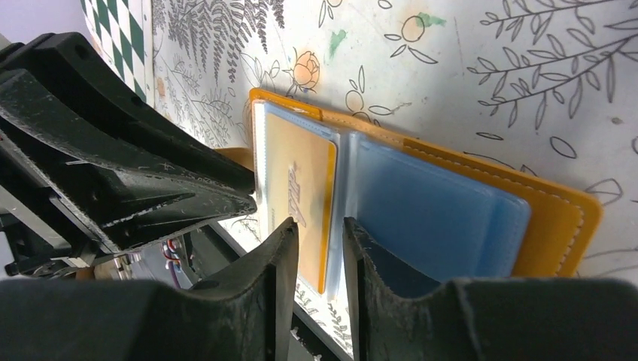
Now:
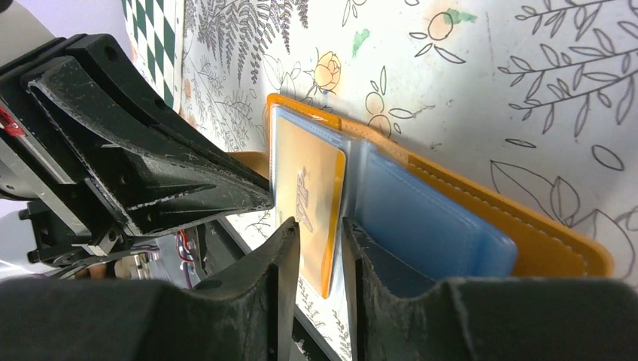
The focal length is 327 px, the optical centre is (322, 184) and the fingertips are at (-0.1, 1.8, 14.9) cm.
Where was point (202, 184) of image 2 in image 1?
[180, 194]
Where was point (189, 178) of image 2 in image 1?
[166, 189]
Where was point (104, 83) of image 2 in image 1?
[77, 84]
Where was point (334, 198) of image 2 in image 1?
[326, 193]
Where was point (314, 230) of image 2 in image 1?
[308, 225]
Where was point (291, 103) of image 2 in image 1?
[273, 97]
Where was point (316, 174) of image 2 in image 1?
[307, 167]
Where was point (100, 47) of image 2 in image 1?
[70, 46]
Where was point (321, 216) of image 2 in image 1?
[315, 211]
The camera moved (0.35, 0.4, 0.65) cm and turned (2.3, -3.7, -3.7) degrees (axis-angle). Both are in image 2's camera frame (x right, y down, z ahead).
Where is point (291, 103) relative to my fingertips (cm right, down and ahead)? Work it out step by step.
Same point in image 1: (273, 97)
Lens distortion: small
Corrected for the turn = (273, 97) rotated by (-2.3, 3.7, 3.7) degrees = (300, 109)
Parallax in x = 300 − 291 = 9 px, too small to triangulate
Depth by eye ≈ 16.6 cm
Right of the camera = (x − centre x) × depth / focal length = (291 − 322) × 16.6 / 327 = -1.6 cm
Down from the camera = (y − centre y) × depth / focal length = (103 − 184) × 16.6 / 327 = -4.1 cm
Offset = (right, down, depth) − fingertips = (-1.6, -4.1, 16.6) − (-0.1, 1.8, 14.9) = (-1.5, -5.9, 1.7) cm
Between the fingers? no
